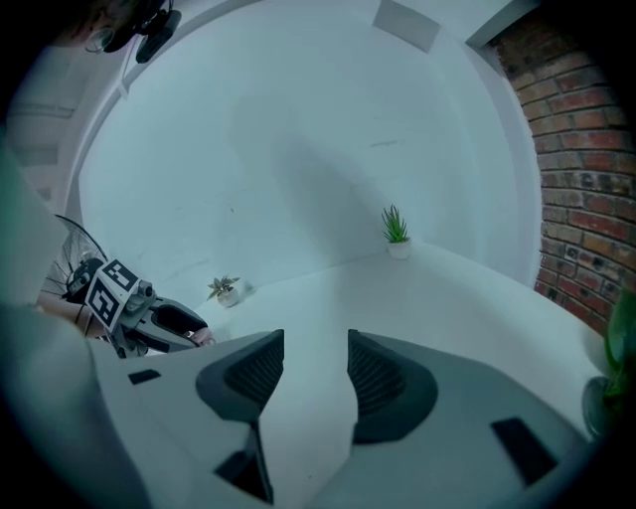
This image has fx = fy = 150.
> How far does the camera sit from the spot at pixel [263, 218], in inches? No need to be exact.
16 in
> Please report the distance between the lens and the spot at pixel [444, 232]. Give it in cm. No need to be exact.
40 cm
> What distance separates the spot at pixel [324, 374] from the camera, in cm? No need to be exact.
15 cm
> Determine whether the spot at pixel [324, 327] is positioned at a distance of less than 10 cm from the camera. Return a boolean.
false
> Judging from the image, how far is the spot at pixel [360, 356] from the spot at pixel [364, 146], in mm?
458 mm
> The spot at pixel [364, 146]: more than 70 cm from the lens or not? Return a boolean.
false
